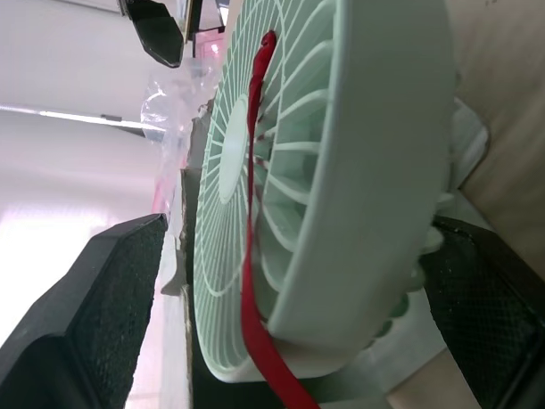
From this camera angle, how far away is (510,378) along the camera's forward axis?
62 millimetres

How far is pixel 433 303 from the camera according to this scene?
0.09 meters

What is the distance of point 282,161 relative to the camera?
7.0cm

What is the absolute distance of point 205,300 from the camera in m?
0.11

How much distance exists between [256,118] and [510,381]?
8.6 centimetres

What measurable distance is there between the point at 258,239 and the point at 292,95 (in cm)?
3.1

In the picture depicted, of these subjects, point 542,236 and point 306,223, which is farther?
point 542,236

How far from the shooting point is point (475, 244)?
2.90 inches

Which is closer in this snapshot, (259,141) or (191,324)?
(259,141)

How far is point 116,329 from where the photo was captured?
6.5 centimetres

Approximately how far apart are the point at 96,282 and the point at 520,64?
4.87 inches

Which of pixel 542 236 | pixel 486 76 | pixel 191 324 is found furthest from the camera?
pixel 191 324

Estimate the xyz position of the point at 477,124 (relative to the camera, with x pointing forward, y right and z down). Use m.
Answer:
(0.112, 0.066, -0.026)

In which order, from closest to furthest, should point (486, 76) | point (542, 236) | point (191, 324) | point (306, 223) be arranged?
1. point (306, 223)
2. point (542, 236)
3. point (486, 76)
4. point (191, 324)

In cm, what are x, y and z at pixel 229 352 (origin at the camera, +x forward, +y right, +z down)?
(7.9, -1.0, 3.3)

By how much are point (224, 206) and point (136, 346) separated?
0.171 ft

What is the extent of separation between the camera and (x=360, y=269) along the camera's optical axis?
59 millimetres

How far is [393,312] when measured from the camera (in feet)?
0.21

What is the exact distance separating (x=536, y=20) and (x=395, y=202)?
0.282 feet

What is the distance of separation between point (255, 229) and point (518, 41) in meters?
0.10

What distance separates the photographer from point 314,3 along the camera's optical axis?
0.245 ft

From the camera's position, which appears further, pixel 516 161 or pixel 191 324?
pixel 191 324

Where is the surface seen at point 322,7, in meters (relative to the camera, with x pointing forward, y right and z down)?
(0.067, 0.010, -0.038)
